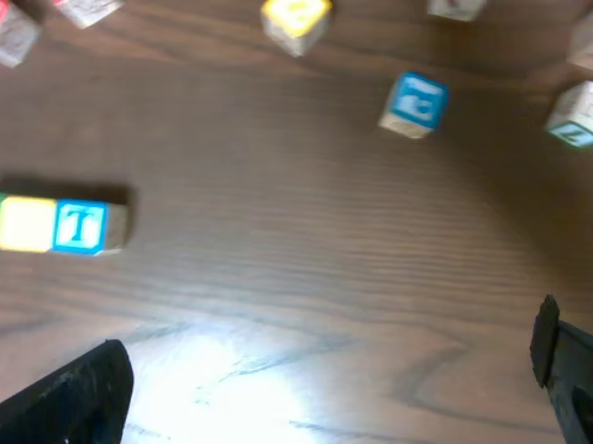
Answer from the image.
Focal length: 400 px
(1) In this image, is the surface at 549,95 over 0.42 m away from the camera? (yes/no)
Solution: no
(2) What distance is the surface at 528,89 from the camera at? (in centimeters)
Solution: It's about 27.9 cm away.
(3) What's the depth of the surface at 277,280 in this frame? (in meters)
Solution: Depth: 0.277 m.
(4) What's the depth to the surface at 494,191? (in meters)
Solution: Depth: 0.277 m.
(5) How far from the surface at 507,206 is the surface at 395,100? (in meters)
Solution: Around 0.114 m, point to point.
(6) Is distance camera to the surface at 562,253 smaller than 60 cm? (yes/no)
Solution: yes
